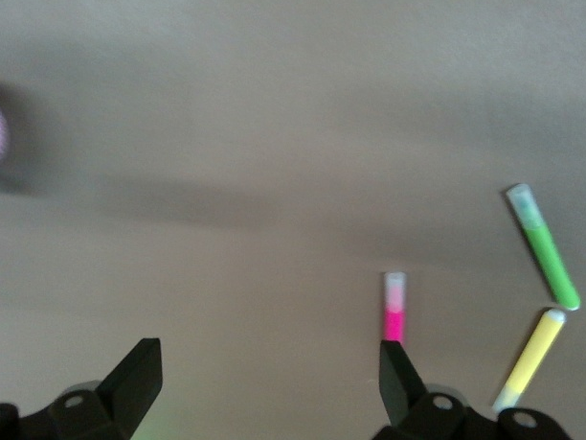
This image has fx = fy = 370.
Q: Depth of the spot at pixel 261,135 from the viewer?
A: 11.1 inches
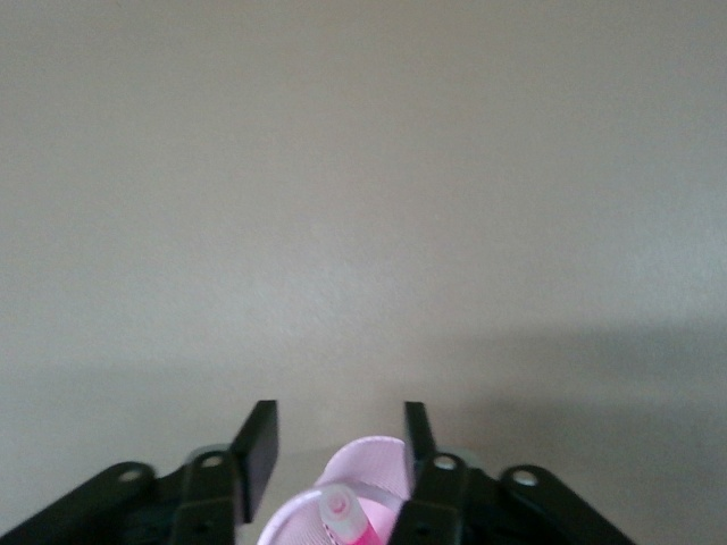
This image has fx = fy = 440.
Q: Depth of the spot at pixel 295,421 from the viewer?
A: 11.5 inches
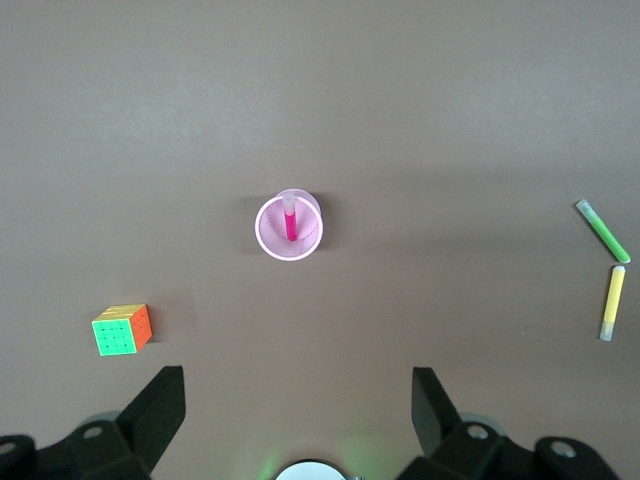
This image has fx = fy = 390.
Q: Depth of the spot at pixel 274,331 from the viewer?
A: 26.0 inches
